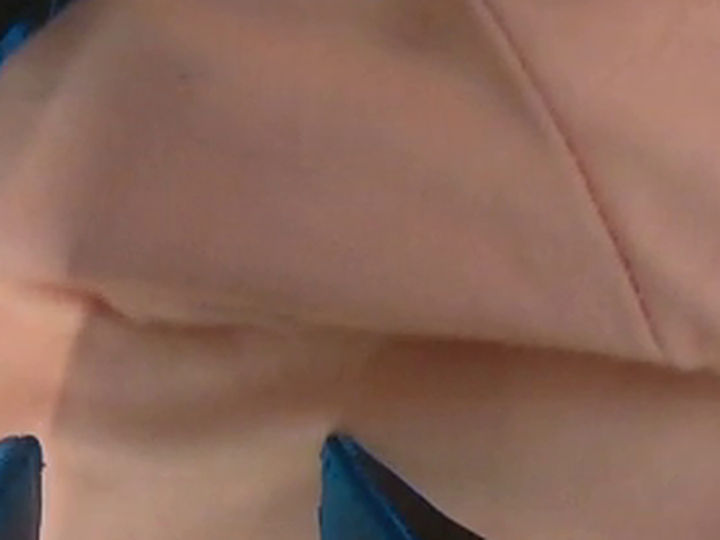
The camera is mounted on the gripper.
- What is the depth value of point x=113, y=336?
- Around 0.159 metres.
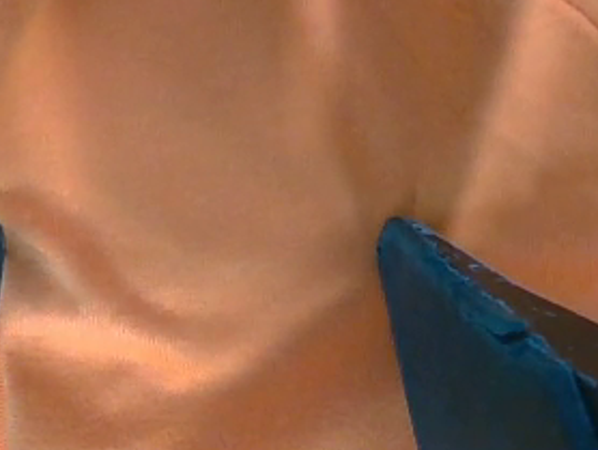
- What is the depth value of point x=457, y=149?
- Around 0.142 metres.
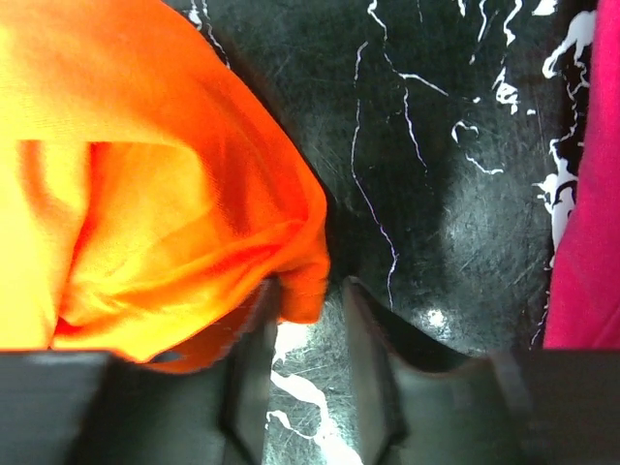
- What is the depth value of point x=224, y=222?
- Around 0.129 metres.
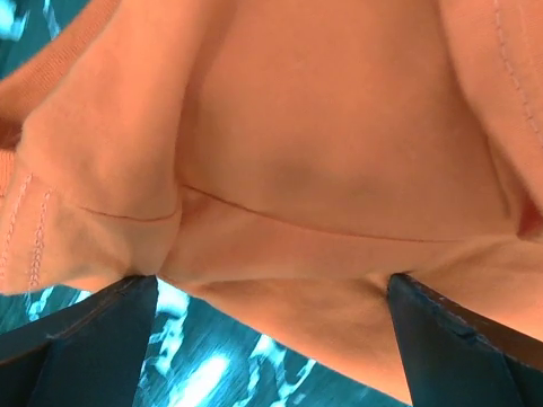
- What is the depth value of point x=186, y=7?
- Around 0.118 metres.
